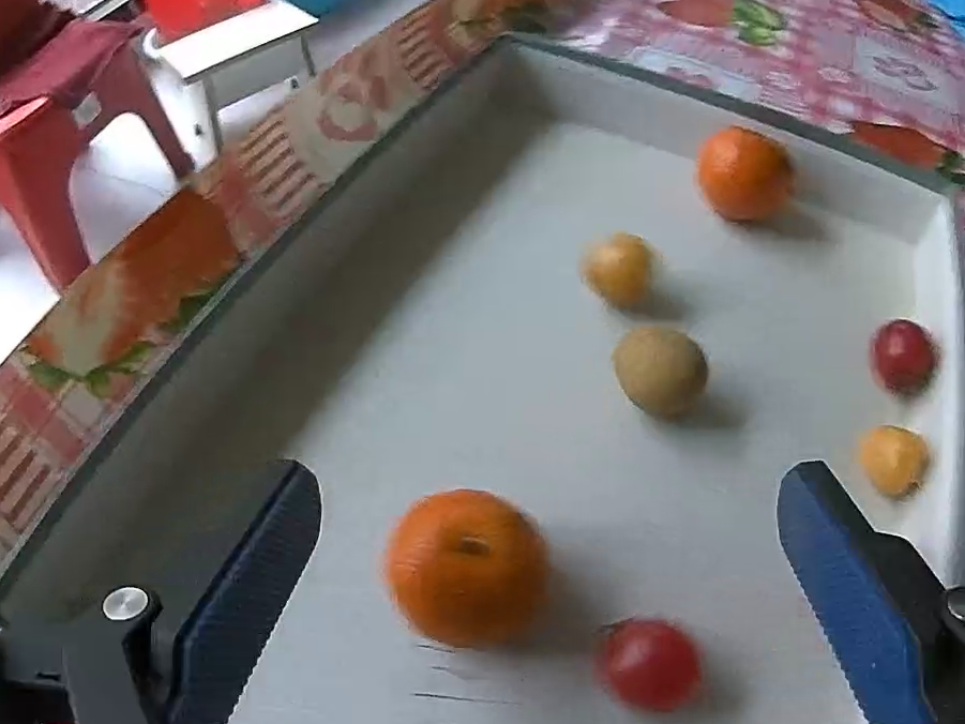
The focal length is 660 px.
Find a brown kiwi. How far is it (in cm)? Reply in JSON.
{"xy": [660, 371], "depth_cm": 18.0}
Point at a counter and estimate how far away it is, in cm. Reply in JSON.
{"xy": [885, 60], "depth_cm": 38.2}
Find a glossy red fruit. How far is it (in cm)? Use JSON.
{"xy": [649, 665], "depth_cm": 12.5}
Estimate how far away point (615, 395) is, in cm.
19.6
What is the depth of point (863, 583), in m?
0.076
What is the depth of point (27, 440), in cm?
14.8
